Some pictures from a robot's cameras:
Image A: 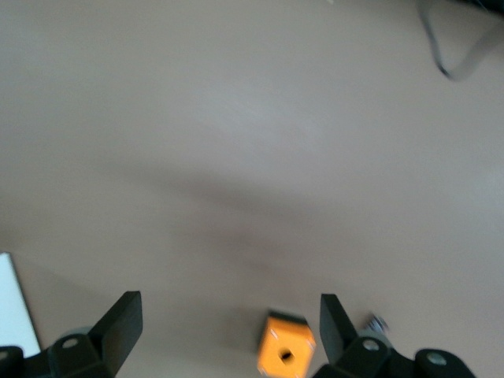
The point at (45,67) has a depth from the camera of 47.6 cm.
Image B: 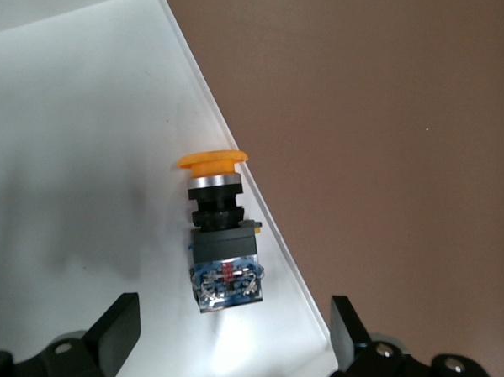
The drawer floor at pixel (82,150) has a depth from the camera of 19.9 cm.
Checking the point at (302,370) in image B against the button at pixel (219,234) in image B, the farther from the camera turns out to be the point at (302,370) in image B.
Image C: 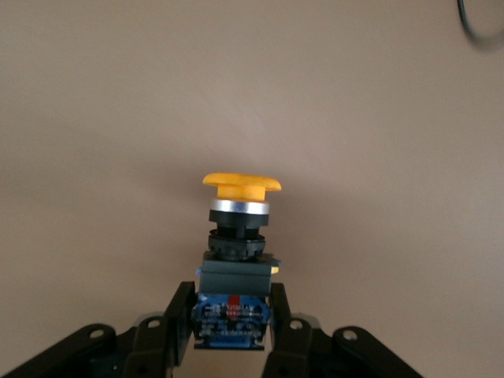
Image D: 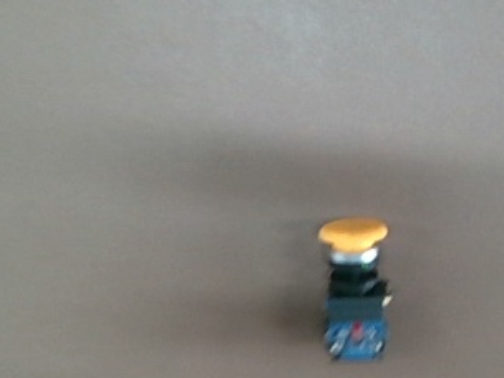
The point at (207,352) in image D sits 40.3 cm from the camera.
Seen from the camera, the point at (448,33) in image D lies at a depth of 36.0 cm.
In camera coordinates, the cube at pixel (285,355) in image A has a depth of 49.2 cm.
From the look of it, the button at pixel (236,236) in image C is 14.9 cm from the camera.
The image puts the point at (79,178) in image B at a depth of 19.8 cm.
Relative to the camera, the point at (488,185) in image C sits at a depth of 30.8 cm.
